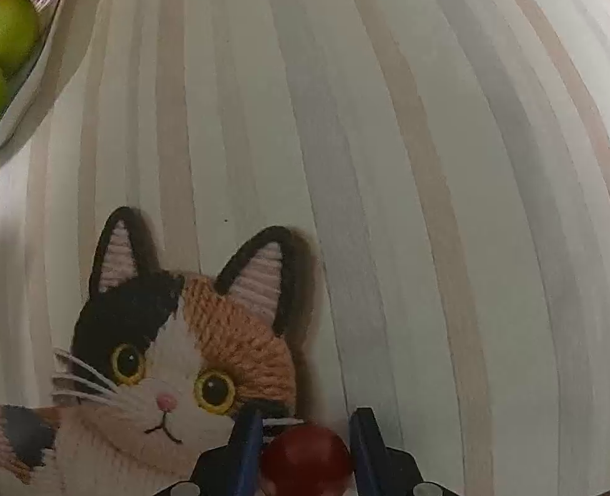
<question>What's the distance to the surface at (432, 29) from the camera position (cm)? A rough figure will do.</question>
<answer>15 cm</answer>
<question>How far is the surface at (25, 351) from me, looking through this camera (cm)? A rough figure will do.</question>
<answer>14 cm</answer>
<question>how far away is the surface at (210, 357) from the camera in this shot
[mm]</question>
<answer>131 mm</answer>
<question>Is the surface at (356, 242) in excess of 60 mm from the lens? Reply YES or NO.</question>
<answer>YES</answer>
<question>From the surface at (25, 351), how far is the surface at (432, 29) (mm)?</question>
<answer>238 mm</answer>
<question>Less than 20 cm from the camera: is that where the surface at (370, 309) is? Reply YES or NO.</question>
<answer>YES</answer>
